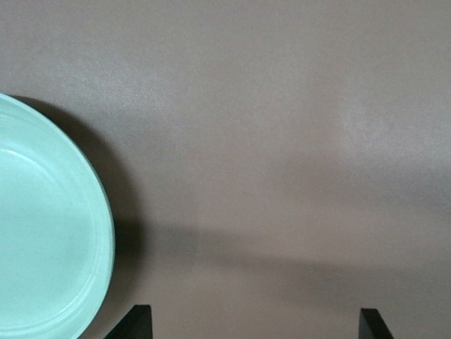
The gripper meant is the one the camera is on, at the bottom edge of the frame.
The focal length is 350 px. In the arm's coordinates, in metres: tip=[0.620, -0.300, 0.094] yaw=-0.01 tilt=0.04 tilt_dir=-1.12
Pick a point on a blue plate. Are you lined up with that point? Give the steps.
Blue plate: pixel (49, 217)
Going straight down, the gripper lands at: (262, 259)
Offset right in the picture ≈ -0.153 m
Offset up in the picture ≈ 0.036 m
Picture right, in the arm's axes = (cos(yaw), sin(yaw)) = (cos(-0.01), sin(-0.01)) = (1.000, -0.010)
Picture up, in the arm's axes = (-sin(yaw), cos(yaw)) = (0.010, 1.000)
Move = offset right · picture right + offset up · picture up = -0.153 · (1.000, -0.010) + 0.036 · (0.010, 1.000) = (-0.153, 0.038) m
Goal = tip + move = (0.620, -0.300) + (-0.153, 0.038) = (0.467, -0.262) m
Distance to move = √((-0.153)² + 0.038²) = 0.158 m
Lined up (within 0.02 m)? 0.158 ≥ 0.02, so no
